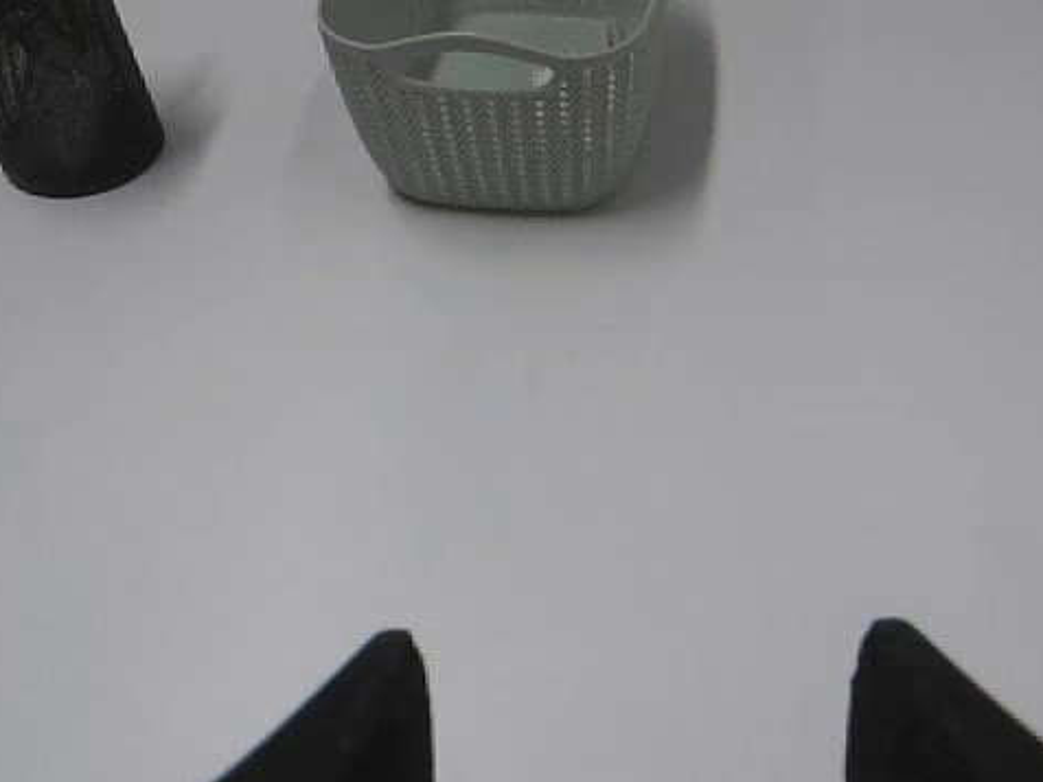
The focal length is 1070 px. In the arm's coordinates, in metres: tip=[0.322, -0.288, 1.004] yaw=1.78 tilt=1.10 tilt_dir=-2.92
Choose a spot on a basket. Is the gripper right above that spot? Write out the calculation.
Basket: at (496, 97)
Spot straight below the gripper: below the image
Error right in the image ~ -0.058 m
Error up in the image ~ 0.359 m
Image right, in the arm's axes = (cos(yaw), sin(yaw)) = (cos(1.78), sin(1.78)) = (-0.208, 0.978)
Image up, in the arm's axes = (-sin(yaw), cos(yaw)) = (-0.978, -0.208)
Move = error right * image right + error up * image up = -0.058 * (-0.208, 0.978) + 0.359 * (-0.978, -0.208) = (-0.339, -0.131) m
Goal = tip + move = (0.322, -0.288) + (-0.339, -0.131) = (-0.017, -0.419) m
Distance to move = sqrt((-0.339)**2 + (-0.131)**2) = 0.363 m
Lined up (within 0.02 m)? 0.363 >= 0.02, so no
